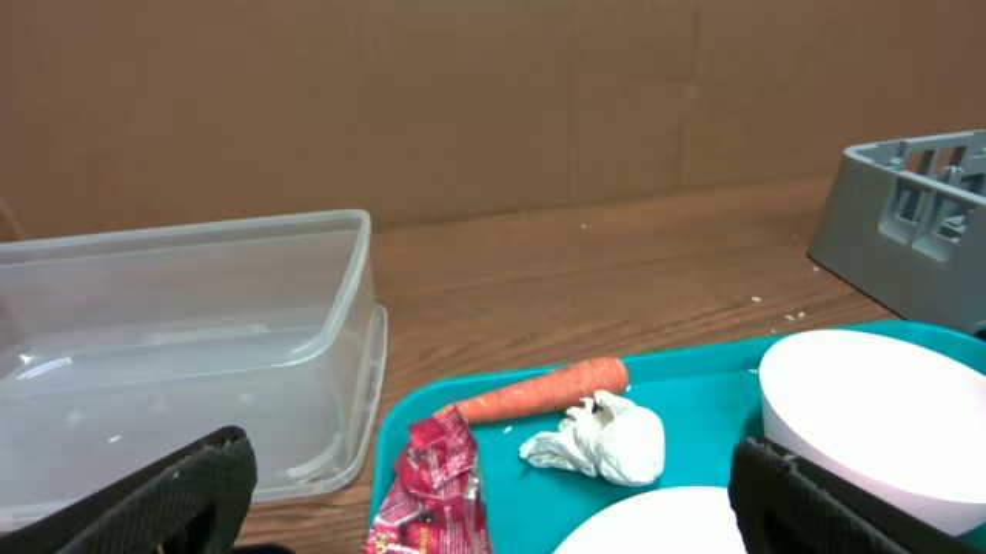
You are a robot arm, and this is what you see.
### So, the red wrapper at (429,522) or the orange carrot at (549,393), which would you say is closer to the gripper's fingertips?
red wrapper

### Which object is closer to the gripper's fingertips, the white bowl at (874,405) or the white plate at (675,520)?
white plate

